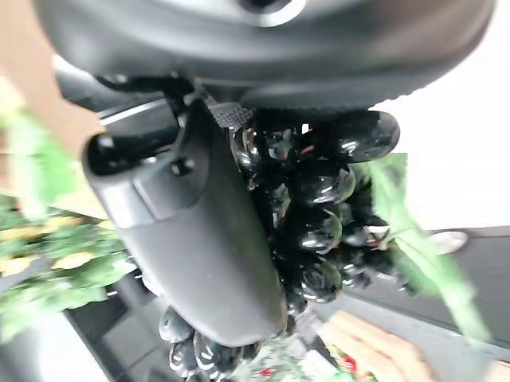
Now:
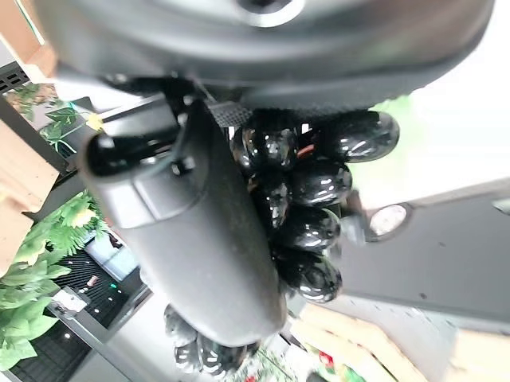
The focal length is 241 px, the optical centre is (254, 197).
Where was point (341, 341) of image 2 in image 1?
[369, 350]
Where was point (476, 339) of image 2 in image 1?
out of view
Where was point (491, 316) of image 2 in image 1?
out of view
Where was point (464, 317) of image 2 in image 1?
[504, 349]
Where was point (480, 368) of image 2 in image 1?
out of view
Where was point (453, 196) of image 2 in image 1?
out of view
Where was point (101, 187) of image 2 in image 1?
on the gripper
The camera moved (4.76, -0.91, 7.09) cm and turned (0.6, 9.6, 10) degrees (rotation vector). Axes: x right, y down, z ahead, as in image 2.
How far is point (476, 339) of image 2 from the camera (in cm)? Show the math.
Match in image 1: out of view, so can't triangulate
Depth by eye ≈ 39.8 cm
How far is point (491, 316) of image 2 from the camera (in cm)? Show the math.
Match in image 1: out of view, so can't triangulate
Depth by eye ≈ 40.5 cm
